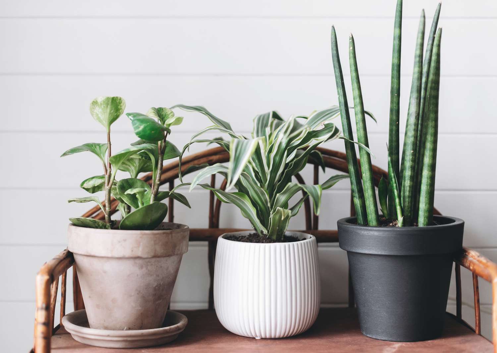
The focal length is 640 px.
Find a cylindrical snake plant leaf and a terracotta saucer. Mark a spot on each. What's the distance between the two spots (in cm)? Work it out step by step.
Cylindrical snake plant leaf: pixel (423, 109), depth ≈ 81.4 cm
Terracotta saucer: pixel (124, 335), depth ≈ 76.3 cm
Gap across the image ≈ 46.0 cm
Depth gap = 81.4 - 76.3 = 5.1 cm
Straight-line distance = sqrt(gap across the image^2 + depth gap^2) = sqrt(46.0^2 + 5.1^2) = 46.3 cm
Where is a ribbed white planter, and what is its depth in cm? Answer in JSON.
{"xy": [267, 286], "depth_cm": 79.3}
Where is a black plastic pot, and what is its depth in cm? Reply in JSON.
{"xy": [401, 276], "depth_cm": 77.2}
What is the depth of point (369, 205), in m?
0.820
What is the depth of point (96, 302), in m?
0.781
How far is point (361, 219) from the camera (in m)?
0.831
